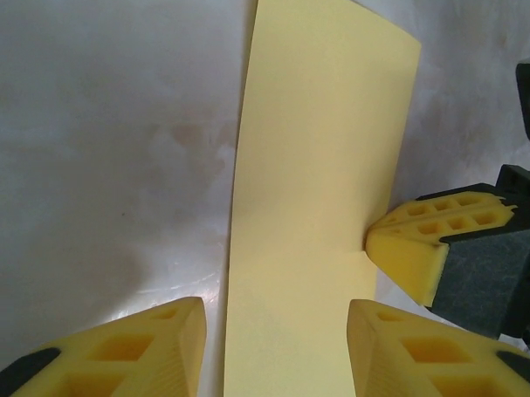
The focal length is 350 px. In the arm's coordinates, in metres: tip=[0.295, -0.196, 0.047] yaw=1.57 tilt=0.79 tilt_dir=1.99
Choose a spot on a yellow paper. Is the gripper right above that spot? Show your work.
Yellow paper: at (333, 67)
Going straight down, the gripper lands at: (210, 278)
Offset right in the image: about 0.058 m
Offset up in the image: about 0.076 m
Image right, in the arm's axes = (cos(yaw), sin(yaw)) = (cos(1.57), sin(1.57)) = (0.001, 1.000)
Image up, in the arm's axes = (-sin(yaw), cos(yaw)) = (-1.000, 0.001)
Move = offset right * image right + offset up * image up = 0.058 * (0.001, 1.000) + 0.076 * (-1.000, 0.001) = (-0.076, 0.058) m
Target = tip + move = (0.295, -0.196) + (-0.076, 0.058) = (0.219, -0.138) m
Length of the move = sqrt((-0.076)^2 + 0.058^2) = 0.096 m
Lined up (within 0.02 m)? 0.096 >= 0.02, so no
